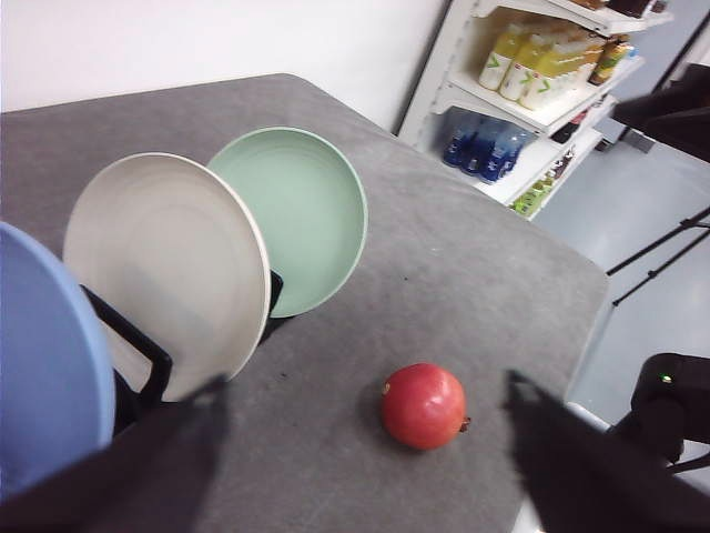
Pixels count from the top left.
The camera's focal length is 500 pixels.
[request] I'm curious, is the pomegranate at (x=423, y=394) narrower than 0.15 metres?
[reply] Yes
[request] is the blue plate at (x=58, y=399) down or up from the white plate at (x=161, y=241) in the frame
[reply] down
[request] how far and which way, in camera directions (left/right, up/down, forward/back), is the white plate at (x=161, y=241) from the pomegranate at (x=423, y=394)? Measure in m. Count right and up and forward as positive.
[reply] -0.232, 0.141, -0.024
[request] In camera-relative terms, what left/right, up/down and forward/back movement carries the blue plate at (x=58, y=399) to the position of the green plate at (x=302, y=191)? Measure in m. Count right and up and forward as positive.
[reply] 0.119, 0.165, 0.241
